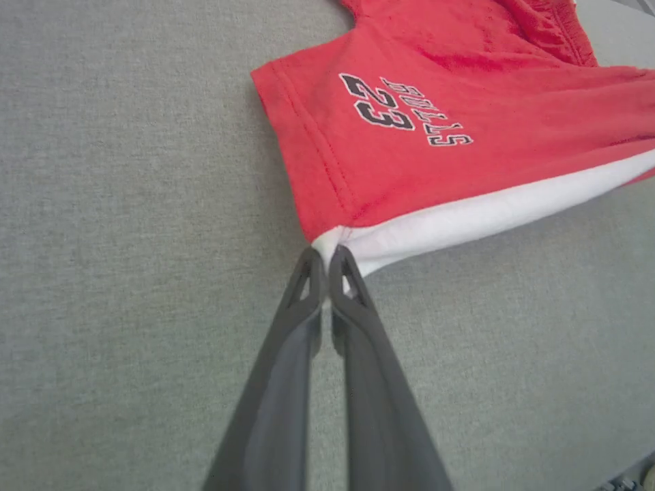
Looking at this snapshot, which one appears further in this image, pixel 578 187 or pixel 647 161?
pixel 647 161

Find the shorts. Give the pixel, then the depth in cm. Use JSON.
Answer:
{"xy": [424, 129], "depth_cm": 17.3}

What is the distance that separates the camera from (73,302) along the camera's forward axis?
14.0 cm

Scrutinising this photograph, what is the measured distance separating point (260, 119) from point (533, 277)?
0.661ft

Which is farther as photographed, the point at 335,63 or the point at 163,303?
the point at 335,63

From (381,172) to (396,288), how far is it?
0.073 meters

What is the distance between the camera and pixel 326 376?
165 millimetres

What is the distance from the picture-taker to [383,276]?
0.187 metres

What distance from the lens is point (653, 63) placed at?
374 mm

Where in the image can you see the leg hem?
(326, 254)

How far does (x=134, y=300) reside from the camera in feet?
0.485

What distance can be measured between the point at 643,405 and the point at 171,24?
41.0 centimetres

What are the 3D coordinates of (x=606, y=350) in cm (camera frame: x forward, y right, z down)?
(23.4, 19.4, 7.3)

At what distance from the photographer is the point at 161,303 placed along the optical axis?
0.151m

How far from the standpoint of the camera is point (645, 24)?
0.419 metres

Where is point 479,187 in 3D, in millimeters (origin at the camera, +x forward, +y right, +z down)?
(150, 68, -26)

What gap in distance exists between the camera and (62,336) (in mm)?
137

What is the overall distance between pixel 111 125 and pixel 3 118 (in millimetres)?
50

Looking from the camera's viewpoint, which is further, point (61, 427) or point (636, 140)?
point (636, 140)
